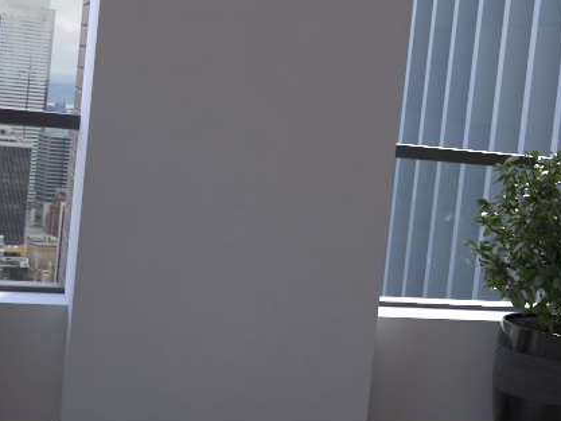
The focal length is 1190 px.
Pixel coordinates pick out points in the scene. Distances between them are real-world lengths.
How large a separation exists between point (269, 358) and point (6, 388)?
836 millimetres

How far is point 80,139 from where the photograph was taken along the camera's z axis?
4015 mm

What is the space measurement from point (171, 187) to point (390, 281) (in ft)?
3.31

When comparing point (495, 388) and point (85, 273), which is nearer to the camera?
point (85, 273)

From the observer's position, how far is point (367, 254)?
158 inches

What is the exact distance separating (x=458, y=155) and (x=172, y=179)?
3.76 ft

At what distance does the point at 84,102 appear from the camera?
397 centimetres

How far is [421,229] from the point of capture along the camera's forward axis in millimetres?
4421

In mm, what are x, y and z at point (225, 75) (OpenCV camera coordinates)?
(-173, -428, 3826)

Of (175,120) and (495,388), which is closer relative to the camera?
(175,120)

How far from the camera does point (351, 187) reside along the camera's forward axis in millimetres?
3972

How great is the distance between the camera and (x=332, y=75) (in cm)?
391

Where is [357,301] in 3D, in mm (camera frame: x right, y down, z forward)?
(259, 308, 4031)

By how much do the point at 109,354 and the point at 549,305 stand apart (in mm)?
1441

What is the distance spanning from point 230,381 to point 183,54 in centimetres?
107

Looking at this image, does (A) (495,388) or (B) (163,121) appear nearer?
(B) (163,121)

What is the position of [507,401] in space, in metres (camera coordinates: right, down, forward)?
(0.77, 0.65, 4.03)

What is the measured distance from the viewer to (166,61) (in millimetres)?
3777

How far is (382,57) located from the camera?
155 inches

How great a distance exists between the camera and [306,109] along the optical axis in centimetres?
390

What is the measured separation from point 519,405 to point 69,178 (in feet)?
5.56
